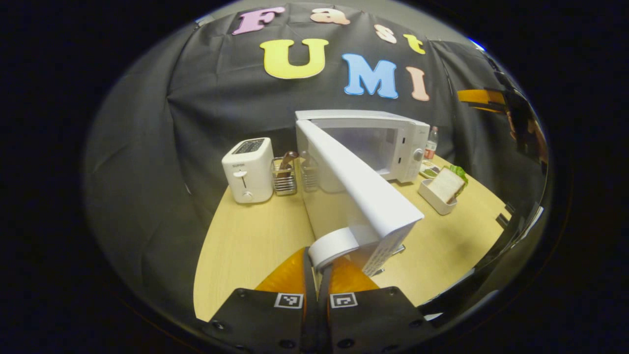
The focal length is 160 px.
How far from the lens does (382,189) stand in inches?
4.32

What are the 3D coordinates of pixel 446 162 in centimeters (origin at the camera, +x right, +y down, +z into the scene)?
(82.0, -12.8, 71.5)

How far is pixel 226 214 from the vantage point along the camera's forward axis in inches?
16.37

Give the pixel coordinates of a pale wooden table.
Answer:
(245, 246)

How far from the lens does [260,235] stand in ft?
1.170

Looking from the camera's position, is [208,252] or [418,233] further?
[418,233]

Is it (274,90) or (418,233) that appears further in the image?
(274,90)

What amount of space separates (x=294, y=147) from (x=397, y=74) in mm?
819

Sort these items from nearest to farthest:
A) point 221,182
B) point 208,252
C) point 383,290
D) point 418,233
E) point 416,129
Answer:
point 383,290 → point 208,252 → point 418,233 → point 416,129 → point 221,182

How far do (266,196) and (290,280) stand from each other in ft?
1.347

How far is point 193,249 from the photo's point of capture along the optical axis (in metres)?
0.591

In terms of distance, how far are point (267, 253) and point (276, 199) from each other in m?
0.222

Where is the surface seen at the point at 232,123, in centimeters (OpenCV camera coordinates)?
(-38.0, -30.0, 61.6)

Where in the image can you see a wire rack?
(284,178)

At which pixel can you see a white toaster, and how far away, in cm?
(248, 169), 40.5 cm

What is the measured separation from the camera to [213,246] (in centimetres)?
30.5

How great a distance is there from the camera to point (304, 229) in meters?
0.382

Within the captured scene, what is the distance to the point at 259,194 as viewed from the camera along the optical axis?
17.99 inches

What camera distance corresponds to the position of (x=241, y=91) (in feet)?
1.797

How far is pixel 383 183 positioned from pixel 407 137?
1.476 ft
